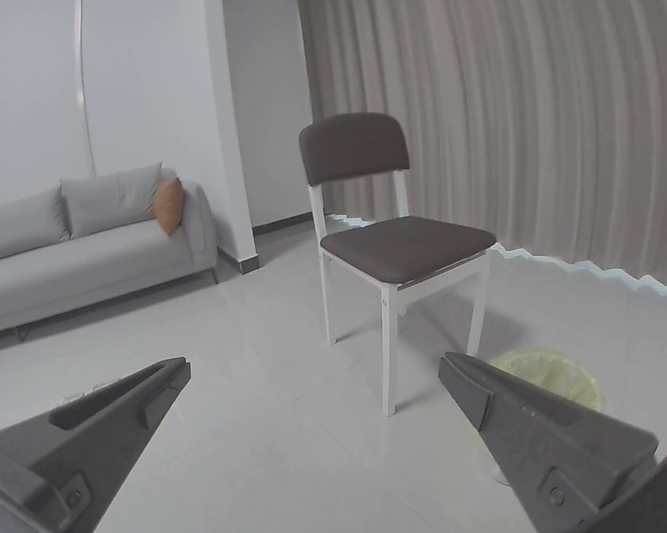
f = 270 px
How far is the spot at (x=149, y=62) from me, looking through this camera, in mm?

1432 mm

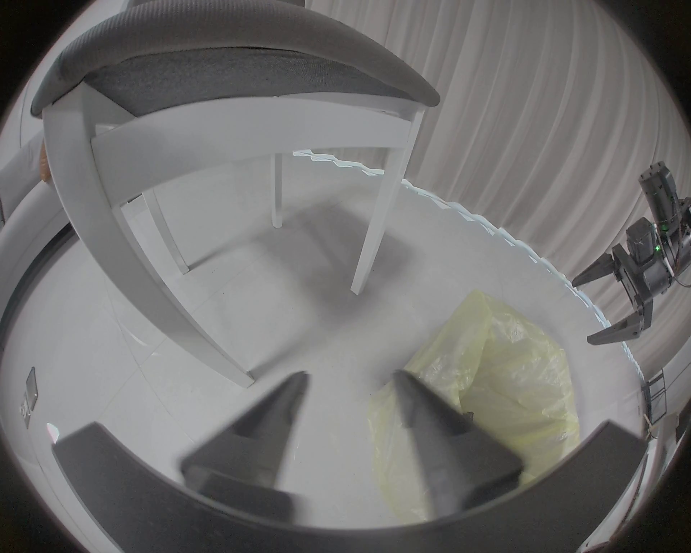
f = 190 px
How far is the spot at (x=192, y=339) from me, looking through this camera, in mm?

142 mm

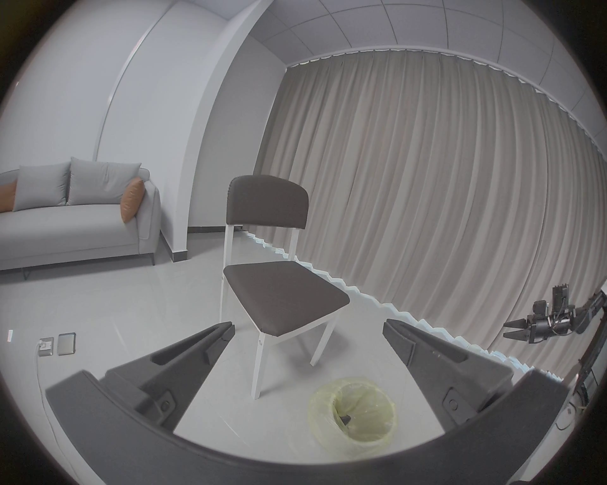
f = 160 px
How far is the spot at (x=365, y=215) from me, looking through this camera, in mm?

1528 mm

